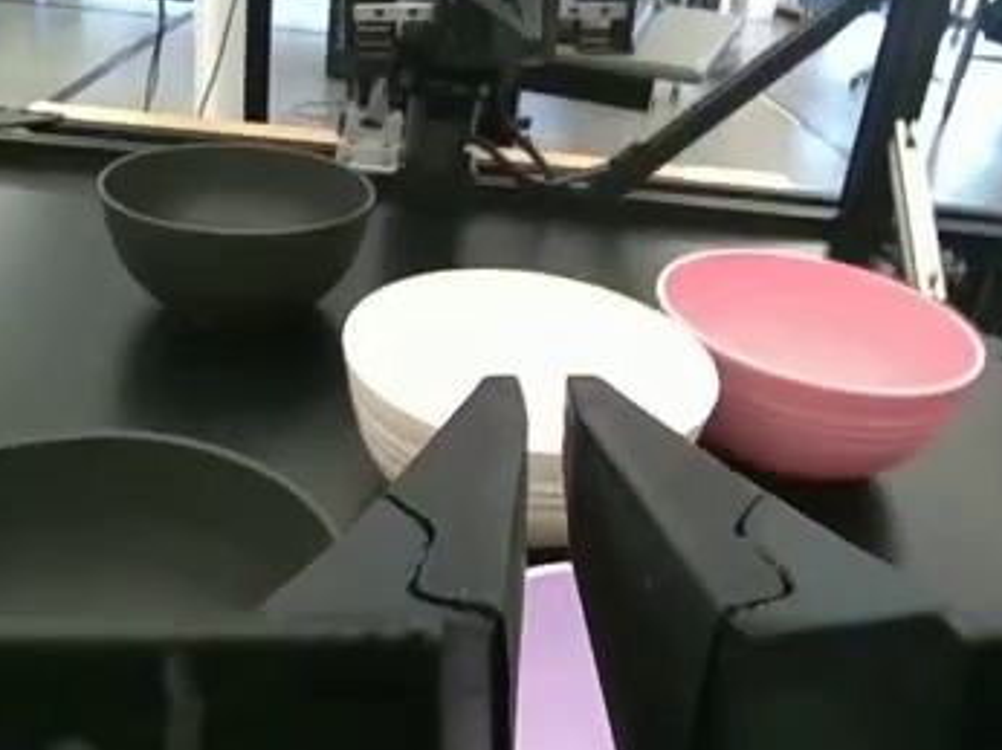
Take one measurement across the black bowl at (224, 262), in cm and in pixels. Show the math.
Actual size ~ 12.6 cm
Edge pixels: (111, 234), (360, 234)
Apparent size = 360 - 111 = 249 px
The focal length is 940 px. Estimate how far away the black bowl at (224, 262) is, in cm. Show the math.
Distance from the camera = focal length * actual size / apparent size = 940 * 12.6 / 249 = 47.6 cm
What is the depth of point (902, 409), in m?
0.390
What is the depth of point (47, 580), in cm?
29.4
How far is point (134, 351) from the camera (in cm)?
49.4
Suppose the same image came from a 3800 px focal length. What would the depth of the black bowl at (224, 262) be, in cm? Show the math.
Distance from the camera = focal length * actual size / apparent size = 3800 * 12.6 / 249 = 192.3 cm
